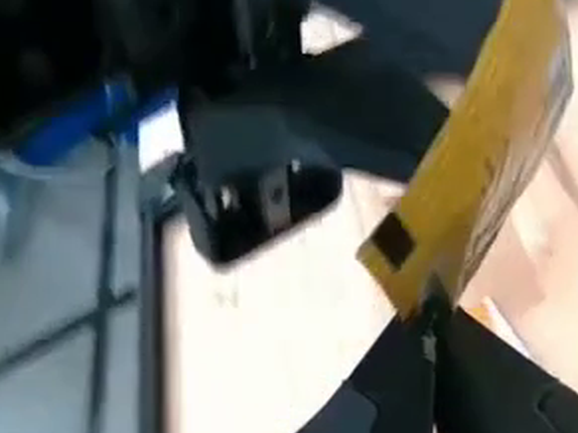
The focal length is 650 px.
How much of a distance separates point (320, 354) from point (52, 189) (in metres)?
2.518

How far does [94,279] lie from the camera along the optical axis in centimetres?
231.1

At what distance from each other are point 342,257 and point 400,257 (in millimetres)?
456

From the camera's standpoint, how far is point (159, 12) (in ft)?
0.556

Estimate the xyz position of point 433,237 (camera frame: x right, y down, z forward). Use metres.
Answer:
(0.022, 0.003, 0.094)

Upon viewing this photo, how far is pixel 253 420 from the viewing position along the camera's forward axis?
1.709ft

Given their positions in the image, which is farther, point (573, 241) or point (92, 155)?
point (92, 155)

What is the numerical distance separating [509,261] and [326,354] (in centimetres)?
16.1

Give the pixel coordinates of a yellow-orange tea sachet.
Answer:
[499, 114]

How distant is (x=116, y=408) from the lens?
1917 millimetres

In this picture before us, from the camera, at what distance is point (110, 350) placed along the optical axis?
6.778 ft

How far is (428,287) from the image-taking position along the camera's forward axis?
0.316ft

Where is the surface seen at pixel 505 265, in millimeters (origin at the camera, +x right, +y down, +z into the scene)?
(157, 35, 450)

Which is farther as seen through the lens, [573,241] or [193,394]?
[193,394]

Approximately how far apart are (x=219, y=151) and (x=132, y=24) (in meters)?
0.038

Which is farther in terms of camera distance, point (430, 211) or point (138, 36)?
point (138, 36)

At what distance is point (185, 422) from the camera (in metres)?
0.564

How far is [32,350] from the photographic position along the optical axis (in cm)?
230.6
